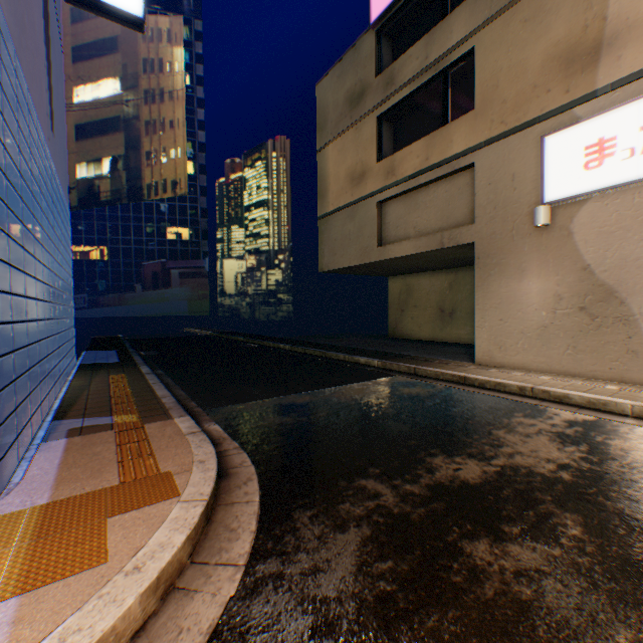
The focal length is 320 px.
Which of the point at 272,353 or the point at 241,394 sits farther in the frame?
the point at 272,353

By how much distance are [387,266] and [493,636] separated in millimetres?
12402

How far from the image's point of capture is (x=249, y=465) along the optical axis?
11.6ft

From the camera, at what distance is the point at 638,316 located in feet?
19.7

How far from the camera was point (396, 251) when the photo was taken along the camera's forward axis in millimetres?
10930

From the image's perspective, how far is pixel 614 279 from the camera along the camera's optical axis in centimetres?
629

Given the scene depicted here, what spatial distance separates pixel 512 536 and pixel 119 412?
512cm

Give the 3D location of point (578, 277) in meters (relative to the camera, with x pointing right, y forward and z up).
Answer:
(5.40, 6.76, 0.92)

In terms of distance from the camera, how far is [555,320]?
714 centimetres

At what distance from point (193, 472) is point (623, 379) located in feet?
25.4

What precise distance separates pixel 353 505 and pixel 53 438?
12.0 ft

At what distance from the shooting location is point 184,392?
6852 millimetres

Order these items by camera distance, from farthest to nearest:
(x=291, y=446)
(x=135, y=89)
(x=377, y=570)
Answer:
(x=135, y=89)
(x=291, y=446)
(x=377, y=570)

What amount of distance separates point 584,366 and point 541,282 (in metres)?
1.98

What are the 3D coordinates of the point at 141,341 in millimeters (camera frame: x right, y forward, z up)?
(-11210, 19984, -1218)

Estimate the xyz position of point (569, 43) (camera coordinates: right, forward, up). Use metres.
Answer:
(5.21, 6.77, 5.85)

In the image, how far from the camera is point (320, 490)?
3.04 meters

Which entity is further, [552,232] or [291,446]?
[552,232]

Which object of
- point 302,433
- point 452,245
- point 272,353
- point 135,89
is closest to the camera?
point 302,433

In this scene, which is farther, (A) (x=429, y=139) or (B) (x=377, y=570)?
(A) (x=429, y=139)

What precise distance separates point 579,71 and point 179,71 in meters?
27.9

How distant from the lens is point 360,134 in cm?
1226

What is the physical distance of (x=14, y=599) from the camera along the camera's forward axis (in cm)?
168
